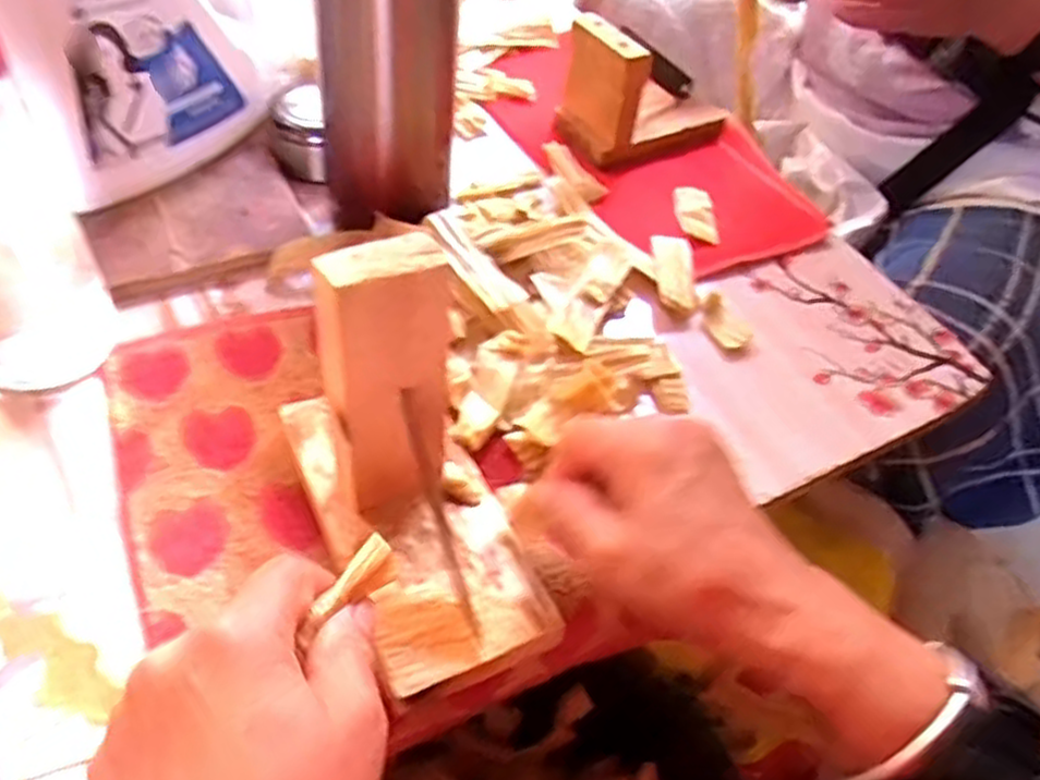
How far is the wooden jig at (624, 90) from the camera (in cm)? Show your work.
Opposite edges: (573, 21), (717, 135)
Real size: about 12.4 cm
Apparent size = sqrt((717 - 573)^2 + (135 - 21)^2) = 184 px
Focal length: about 830 px
Distance from the camera = focal length * real size / apparent size = 830 * 12.4 / 184 = 55.9 cm
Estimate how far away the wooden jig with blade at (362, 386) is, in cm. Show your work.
Opposite edges: (333, 251), (471, 671)
Real size: about 16.5 cm
Apparent size = sqrt((471 - 333)^2 + (671 - 251)^2) = 442 px
Distance from the camera = focal length * real size / apparent size = 830 * 16.5 / 442 = 31.0 cm
